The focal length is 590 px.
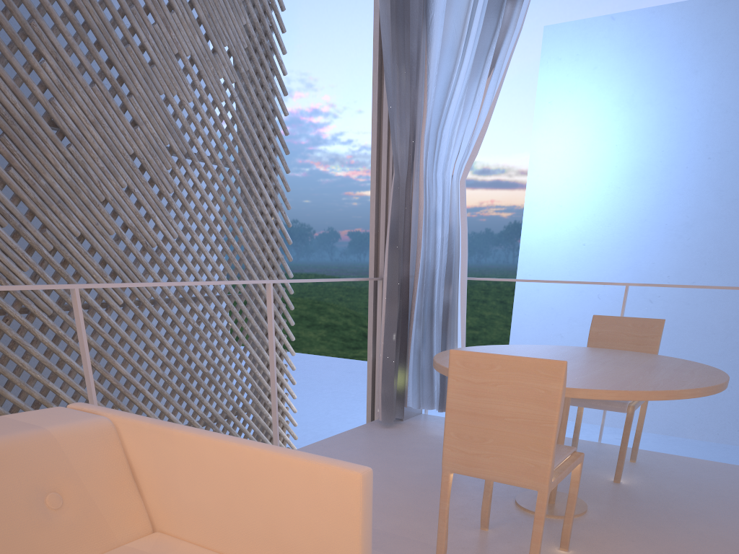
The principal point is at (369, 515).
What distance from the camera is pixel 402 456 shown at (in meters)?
1.79

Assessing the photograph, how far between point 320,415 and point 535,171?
401 cm

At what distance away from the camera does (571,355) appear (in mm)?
1424

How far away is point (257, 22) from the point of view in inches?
141

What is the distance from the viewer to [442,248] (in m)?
1.92

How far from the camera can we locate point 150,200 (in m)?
3.13

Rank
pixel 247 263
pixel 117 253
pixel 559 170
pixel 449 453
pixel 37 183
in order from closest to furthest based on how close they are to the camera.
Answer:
pixel 449 453 → pixel 37 183 → pixel 117 253 → pixel 247 263 → pixel 559 170

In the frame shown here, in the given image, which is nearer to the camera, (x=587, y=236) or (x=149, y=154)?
(x=149, y=154)

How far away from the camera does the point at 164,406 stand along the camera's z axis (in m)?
3.50

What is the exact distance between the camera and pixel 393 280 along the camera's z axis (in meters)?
1.89

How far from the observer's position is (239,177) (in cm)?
369

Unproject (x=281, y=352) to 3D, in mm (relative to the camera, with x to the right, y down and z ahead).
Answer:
(-664, -1227, 4459)

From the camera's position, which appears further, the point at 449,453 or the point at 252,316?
the point at 252,316

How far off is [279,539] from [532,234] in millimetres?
8032

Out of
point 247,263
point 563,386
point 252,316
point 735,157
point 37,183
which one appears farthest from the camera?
point 735,157

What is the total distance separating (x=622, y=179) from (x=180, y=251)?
18.9 ft

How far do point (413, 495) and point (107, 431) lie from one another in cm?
86

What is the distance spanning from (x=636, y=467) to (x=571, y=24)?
736 centimetres

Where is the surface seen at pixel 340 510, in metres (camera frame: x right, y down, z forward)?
(-0.03, -0.01, 0.61)

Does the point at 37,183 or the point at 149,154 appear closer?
the point at 37,183

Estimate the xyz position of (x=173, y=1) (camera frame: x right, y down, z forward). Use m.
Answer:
(-0.99, -2.61, 3.02)

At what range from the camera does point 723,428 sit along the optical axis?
7.07 metres

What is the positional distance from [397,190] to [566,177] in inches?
257
